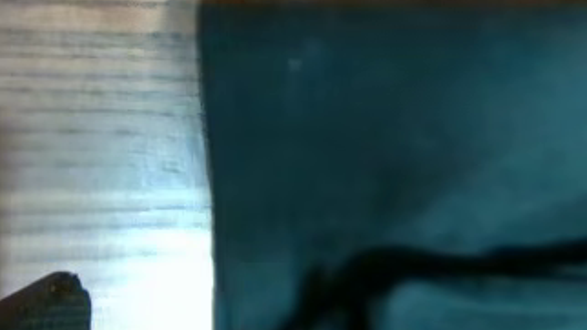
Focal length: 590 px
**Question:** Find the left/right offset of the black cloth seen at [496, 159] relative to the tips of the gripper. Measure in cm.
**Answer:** It's 3.6 cm right.

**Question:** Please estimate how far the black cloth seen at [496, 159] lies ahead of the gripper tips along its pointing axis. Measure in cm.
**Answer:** I'd say 6.3 cm.

